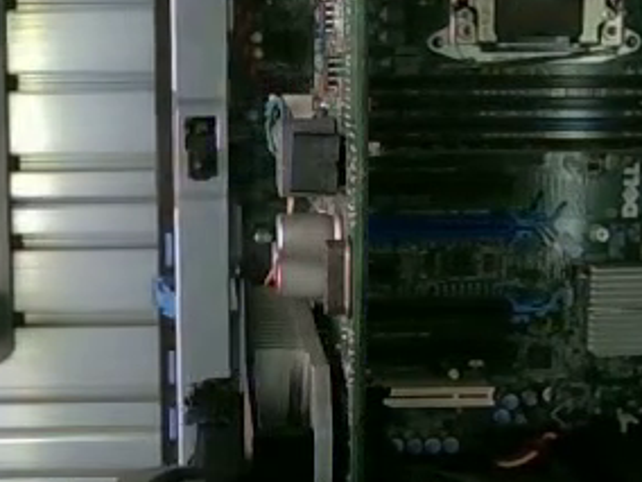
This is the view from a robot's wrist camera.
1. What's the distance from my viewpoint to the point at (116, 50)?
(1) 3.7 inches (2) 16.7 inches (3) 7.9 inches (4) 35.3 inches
2
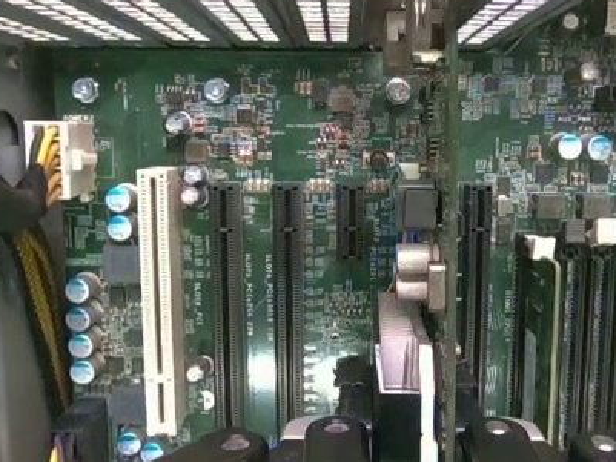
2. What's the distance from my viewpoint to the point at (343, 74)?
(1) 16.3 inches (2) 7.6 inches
2
